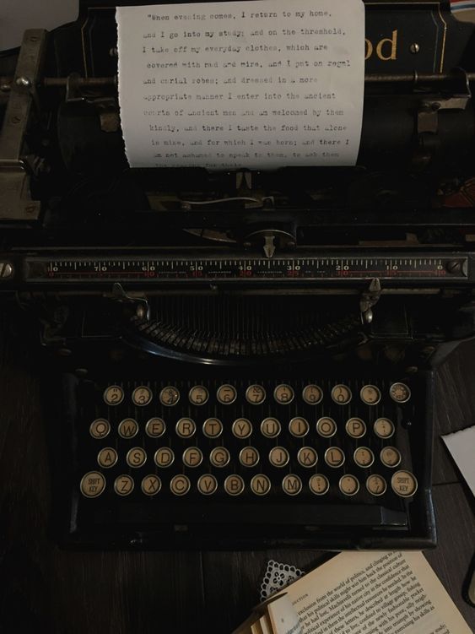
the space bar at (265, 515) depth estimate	23.6 inches
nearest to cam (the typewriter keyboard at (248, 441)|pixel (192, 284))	pixel (192, 284)
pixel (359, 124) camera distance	20.7 inches
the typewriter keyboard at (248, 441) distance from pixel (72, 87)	9.9 inches
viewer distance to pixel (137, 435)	24.0 inches
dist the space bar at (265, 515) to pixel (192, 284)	6.8 inches
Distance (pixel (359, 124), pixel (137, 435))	9.9 inches
